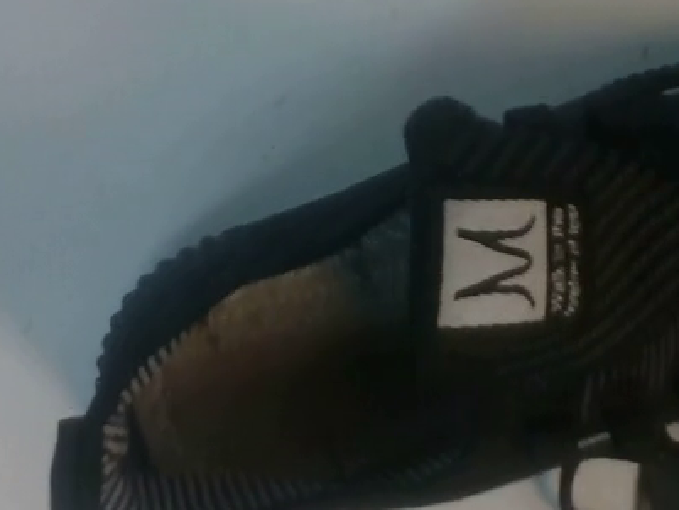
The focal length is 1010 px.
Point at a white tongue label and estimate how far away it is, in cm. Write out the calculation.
Pixel: (497, 281)
Endpoints: (507, 200), (507, 325)
Size in the image = 325 - 200 = 125 px
Real size ≈ 2.8 cm
Depth = focal length × real size / size in the image = 1010 × 2.8 / 125 = 22.6 cm
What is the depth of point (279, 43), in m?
0.31
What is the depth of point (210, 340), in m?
0.25
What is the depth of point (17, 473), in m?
0.31
